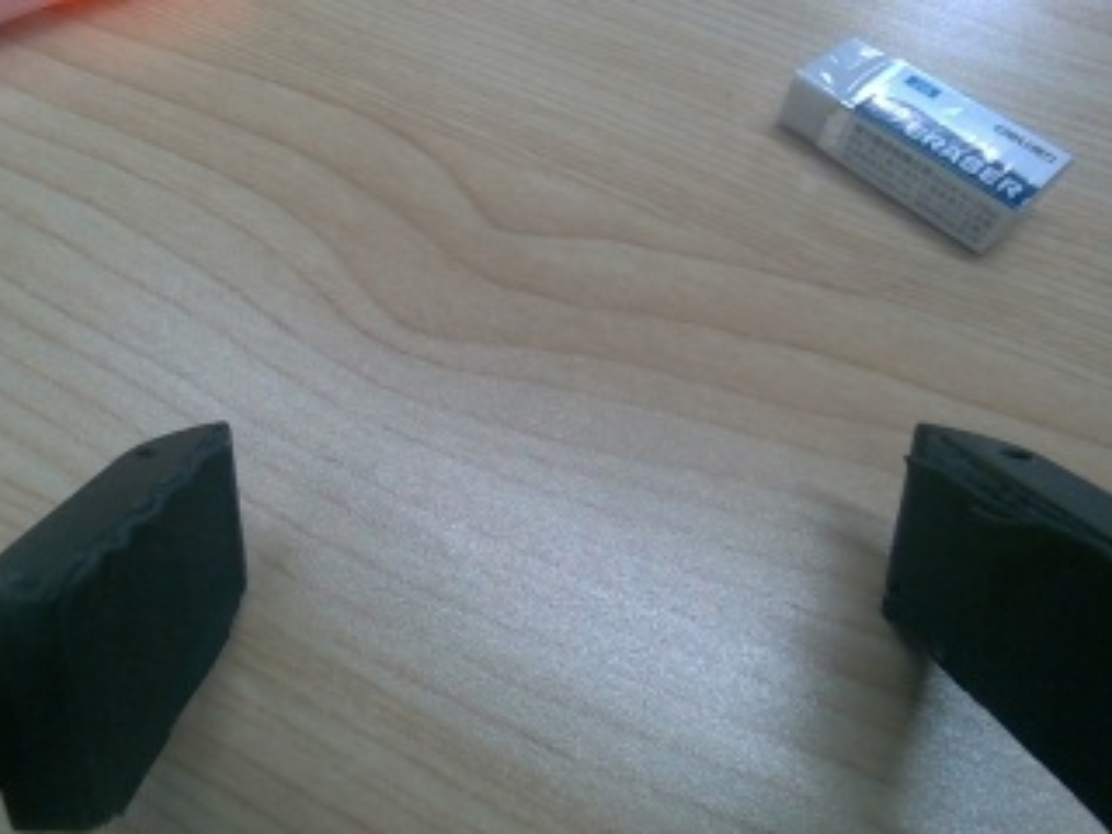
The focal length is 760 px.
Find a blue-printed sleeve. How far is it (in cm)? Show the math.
Position in the image: (926, 144)
Opposite edges: (810, 63), (1027, 208)
Span in the image = √((1027 − 810)² + (208 − 63)²) = 261 px
Real span ≈ 4.3 cm
Depth = focal length × real span / span in the image = 760 × 4.3 / 261 = 12.5 cm
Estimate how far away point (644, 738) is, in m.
0.091
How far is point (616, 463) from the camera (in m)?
0.108
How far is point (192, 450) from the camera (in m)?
0.080
